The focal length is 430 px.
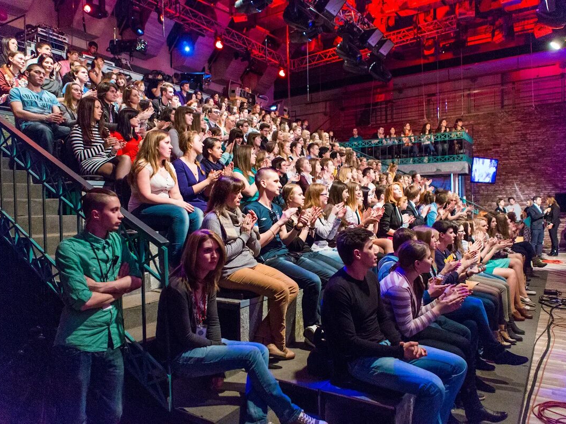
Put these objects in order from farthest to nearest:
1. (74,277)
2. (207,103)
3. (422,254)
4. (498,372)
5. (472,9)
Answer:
(472,9) → (207,103) → (498,372) → (422,254) → (74,277)

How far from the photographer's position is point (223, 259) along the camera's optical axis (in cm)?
235

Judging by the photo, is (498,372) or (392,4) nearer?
(498,372)

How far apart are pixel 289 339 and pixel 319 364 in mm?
774

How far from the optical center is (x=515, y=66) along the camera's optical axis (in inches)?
546

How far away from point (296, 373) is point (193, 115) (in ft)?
10.4

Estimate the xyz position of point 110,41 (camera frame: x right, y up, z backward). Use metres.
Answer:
(-4.76, 4.72, -11.80)

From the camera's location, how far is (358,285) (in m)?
2.41

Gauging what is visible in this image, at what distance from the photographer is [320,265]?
12.1 ft

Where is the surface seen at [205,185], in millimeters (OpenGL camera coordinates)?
(-675, 227, -3693)

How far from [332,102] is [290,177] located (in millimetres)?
12503

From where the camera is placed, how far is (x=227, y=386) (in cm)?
274

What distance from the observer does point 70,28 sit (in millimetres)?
11075

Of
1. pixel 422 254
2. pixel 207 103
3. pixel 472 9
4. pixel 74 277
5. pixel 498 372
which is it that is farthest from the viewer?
pixel 472 9

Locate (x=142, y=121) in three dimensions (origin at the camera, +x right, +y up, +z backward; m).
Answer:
(-1.55, 1.00, -4.72)

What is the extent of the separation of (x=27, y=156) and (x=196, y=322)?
191 cm

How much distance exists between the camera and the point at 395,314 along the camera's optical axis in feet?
8.63

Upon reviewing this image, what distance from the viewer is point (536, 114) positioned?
43.8 feet

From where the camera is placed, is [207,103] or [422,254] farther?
[207,103]

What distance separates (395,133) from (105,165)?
1344 cm

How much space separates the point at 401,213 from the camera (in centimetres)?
592

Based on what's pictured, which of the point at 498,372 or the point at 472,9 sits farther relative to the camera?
the point at 472,9

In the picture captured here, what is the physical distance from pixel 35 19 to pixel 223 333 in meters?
11.1
